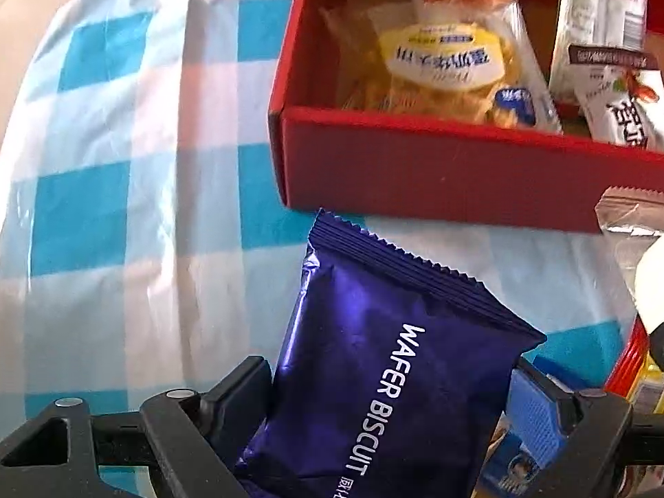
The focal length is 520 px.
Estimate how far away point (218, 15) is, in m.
0.265
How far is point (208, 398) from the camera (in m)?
0.110
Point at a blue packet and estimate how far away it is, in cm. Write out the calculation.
Pixel: (400, 352)
Endpoints: (279, 358), (485, 452)
Apparent size = sqrt((485 - 279)^2 + (452 - 358)^2) = 226 px
Physical size: about 6.5 cm
Depth = focal length * physical size / apparent size = 520 * 6.5 / 226 = 15.0 cm
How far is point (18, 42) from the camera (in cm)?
55.5
